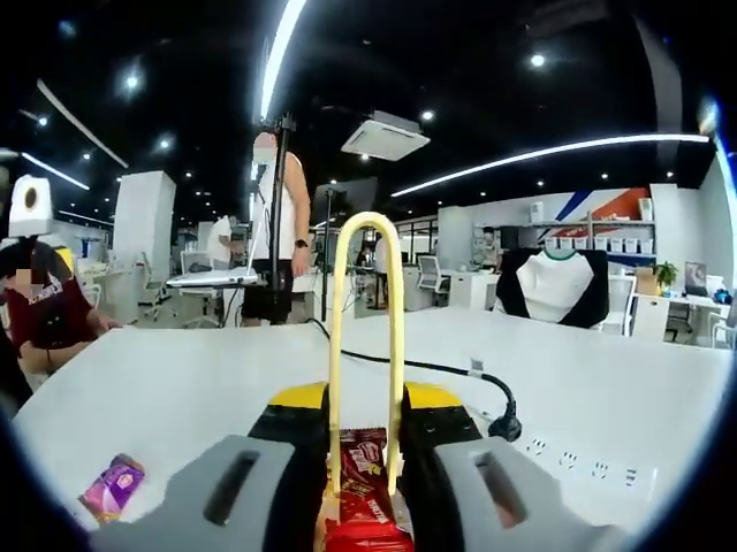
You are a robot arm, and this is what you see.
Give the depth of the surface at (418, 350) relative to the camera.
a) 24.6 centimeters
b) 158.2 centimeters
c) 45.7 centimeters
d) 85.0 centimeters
c
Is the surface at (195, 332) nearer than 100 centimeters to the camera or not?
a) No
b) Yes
b
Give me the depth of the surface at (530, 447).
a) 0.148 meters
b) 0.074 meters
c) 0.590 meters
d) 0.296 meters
a
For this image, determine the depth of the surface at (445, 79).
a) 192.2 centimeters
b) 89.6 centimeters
a
